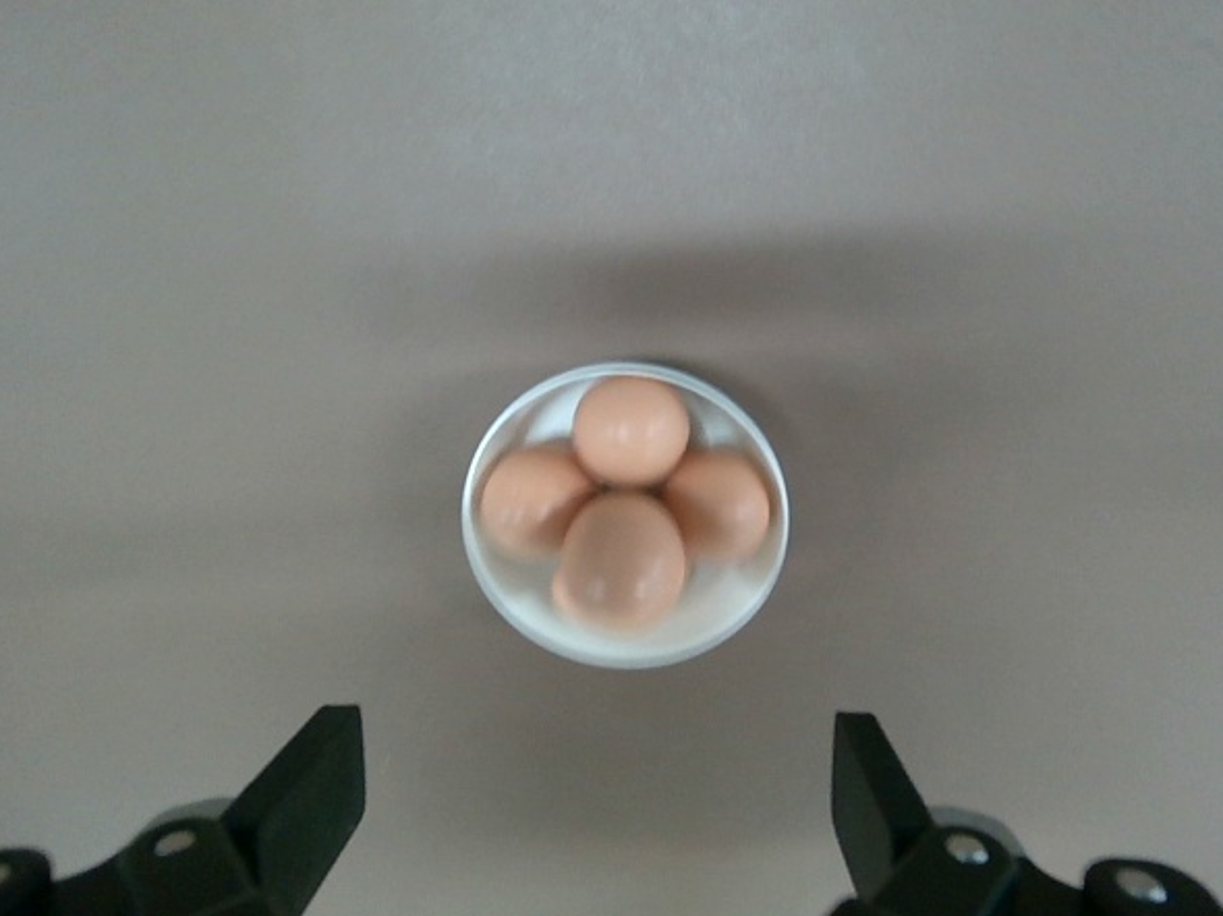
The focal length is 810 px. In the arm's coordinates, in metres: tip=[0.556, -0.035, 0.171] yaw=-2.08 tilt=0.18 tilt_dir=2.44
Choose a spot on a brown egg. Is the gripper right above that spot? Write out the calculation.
Brown egg: pixel (618, 579)
Going straight down, the gripper lands at: (636, 502)
Error right in the image ~ -0.007 m
Error up in the image ~ -0.031 m
Image right, in the arm's axes = (cos(yaw), sin(yaw)) = (cos(-2.08), sin(-2.08)) = (-0.487, -0.873)
Image up, in the arm's axes = (-sin(yaw), cos(yaw)) = (0.873, -0.487)
Move = error right * image right + error up * image up = -0.007 * (-0.487, -0.873) + (-0.031) * (0.873, -0.487) = (-0.024, 0.021) m
Target = tip + move = (0.556, -0.035) + (-0.024, 0.021) = (0.532, -0.014) m
Length of the move = sqrt((-0.024)**2 + 0.021**2) = 0.032 m
Lined up (within 0.02 m)? 0.032 >= 0.02, so no
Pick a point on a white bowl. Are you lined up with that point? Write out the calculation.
White bowl: pixel (724, 593)
Going straight down, the gripper lands at: (636, 502)
Error right in the image ~ 0.033 m
Error up in the image ~ -0.045 m
Image right, in the arm's axes = (cos(yaw), sin(yaw)) = (cos(-2.08), sin(-2.08)) = (-0.487, -0.873)
Image up, in the arm's axes = (-sin(yaw), cos(yaw)) = (0.873, -0.487)
Move = error right * image right + error up * image up = 0.033 * (-0.487, -0.873) + (-0.045) * (0.873, -0.487) = (-0.055, -0.007) m
Target = tip + move = (0.556, -0.035) + (-0.055, -0.007) = (0.501, -0.042) m
Length of the move = sqrt((-0.055)**2 + (-0.007)**2) = 0.055 m
Lined up (within 0.02 m)? 0.055 >= 0.02, so no
